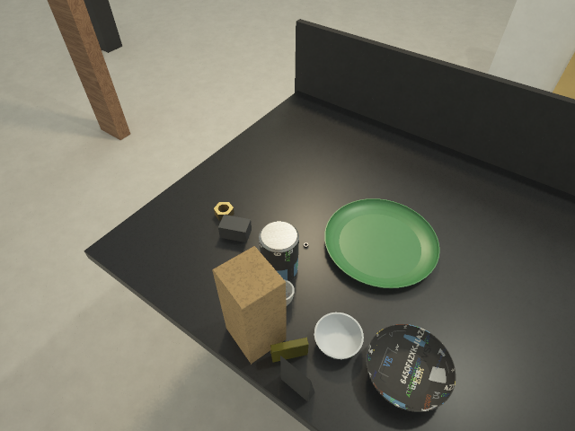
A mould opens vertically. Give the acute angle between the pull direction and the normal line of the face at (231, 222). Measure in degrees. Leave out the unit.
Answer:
0
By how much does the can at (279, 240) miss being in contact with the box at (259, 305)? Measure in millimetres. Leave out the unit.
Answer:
55
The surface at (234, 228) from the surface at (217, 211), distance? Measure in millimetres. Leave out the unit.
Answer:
78
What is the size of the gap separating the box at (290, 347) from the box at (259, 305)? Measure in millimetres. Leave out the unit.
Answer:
8
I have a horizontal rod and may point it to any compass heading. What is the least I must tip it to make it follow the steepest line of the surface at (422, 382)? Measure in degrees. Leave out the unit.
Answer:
0
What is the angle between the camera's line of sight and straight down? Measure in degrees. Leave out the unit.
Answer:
42
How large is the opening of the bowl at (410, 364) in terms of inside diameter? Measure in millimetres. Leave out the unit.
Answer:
139
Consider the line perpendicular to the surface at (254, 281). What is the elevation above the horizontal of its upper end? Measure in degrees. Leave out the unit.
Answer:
90
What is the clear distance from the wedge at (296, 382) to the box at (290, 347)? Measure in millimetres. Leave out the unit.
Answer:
19
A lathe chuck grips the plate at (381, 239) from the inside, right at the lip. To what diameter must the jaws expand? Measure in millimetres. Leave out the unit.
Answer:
236
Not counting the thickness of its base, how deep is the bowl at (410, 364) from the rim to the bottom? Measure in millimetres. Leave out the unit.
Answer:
34
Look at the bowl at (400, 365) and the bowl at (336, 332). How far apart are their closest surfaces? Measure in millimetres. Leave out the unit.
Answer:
11
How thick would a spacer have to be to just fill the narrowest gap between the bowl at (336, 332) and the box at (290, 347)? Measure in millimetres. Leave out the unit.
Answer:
14
